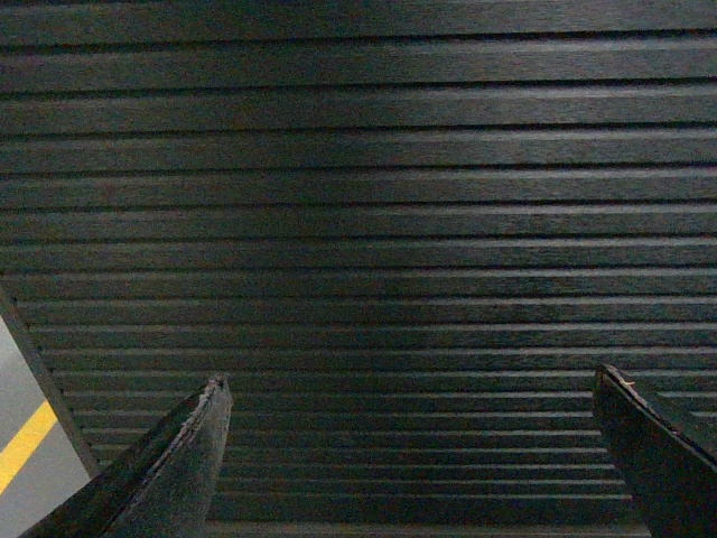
jaw tips to the checkout at (370, 223) forward along the approach axis: 19.0cm
L/R offset from the jaws to the checkout at (370, 223): left 0.7cm
